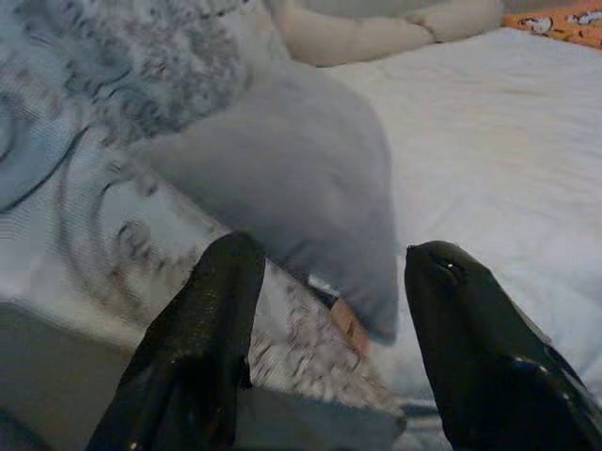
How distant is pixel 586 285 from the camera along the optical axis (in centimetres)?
38.6

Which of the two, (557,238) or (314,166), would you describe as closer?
(314,166)

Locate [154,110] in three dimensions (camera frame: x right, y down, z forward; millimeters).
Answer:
(-136, -105, 341)

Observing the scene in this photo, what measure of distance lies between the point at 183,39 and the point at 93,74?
0.603 ft

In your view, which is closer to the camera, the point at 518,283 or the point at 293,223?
the point at 293,223

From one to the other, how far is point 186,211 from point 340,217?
0.176 m

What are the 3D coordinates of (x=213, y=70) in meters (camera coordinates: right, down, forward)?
(-0.117, -0.198, 0.479)

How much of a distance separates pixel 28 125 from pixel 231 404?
0.481 feet

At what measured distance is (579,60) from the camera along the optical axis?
2.901ft

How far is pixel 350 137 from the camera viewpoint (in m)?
0.424

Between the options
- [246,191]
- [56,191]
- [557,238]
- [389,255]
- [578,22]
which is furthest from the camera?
[578,22]

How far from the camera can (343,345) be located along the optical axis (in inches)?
11.78

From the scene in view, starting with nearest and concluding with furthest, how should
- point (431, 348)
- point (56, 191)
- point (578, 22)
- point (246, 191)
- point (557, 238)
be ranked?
point (431, 348) < point (56, 191) < point (246, 191) < point (557, 238) < point (578, 22)

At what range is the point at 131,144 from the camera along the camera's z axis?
306mm

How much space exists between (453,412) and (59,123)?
178 mm

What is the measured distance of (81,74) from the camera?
0.874ft

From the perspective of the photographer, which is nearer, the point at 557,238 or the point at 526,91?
the point at 557,238

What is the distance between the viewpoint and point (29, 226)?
0.461 feet

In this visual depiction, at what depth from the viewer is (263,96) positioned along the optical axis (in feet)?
1.377

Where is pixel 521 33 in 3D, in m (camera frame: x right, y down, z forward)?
(0.649, -0.586, 1.141)

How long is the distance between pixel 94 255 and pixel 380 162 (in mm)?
343

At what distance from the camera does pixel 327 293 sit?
34.0 cm

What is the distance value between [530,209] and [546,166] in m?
0.121
